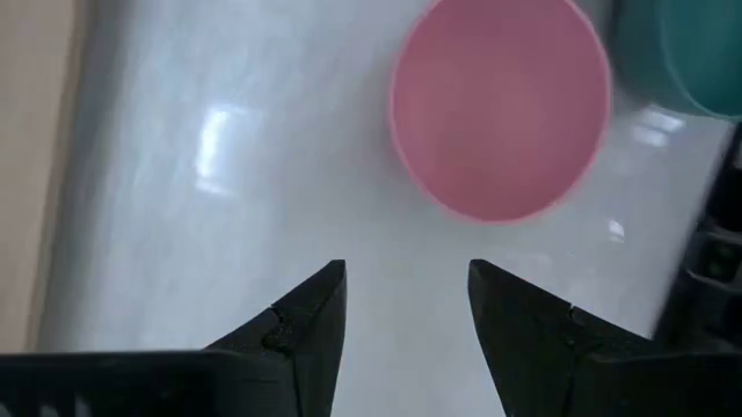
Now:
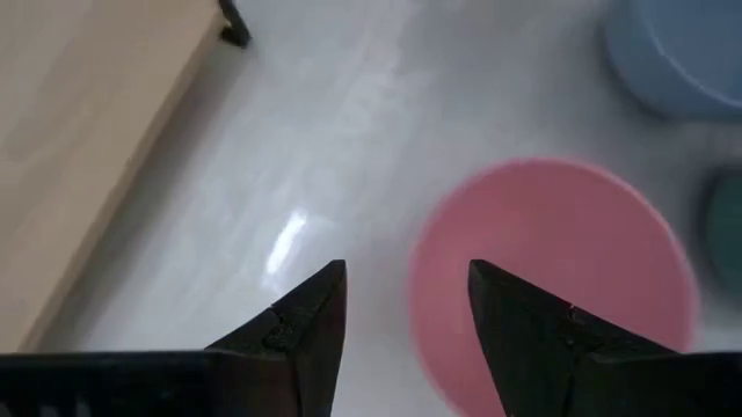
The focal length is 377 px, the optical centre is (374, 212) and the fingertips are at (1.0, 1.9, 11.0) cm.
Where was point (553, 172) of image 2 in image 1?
out of view
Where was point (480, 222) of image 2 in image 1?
[445, 59]
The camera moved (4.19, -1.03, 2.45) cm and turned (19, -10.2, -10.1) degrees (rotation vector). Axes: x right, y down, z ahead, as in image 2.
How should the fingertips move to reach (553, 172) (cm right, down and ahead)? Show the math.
In image 1: out of view, so can't triangulate
Depth by eye ~ 22.5 cm
Right of the camera = (x - centre x) * depth / focal length = (553 - 374) * 22.5 / 377 = 10.7 cm
Down from the camera = (y - centre y) * depth / focal length = (172 - 212) * 22.5 / 377 = -2.4 cm
Offset = (right, down, depth) - fingertips = (10.7, -2.4, 22.5) - (1.0, 1.9, 11.0) = (9.7, -4.3, 11.5) cm
If I closed now, would that point be between the fingertips? no
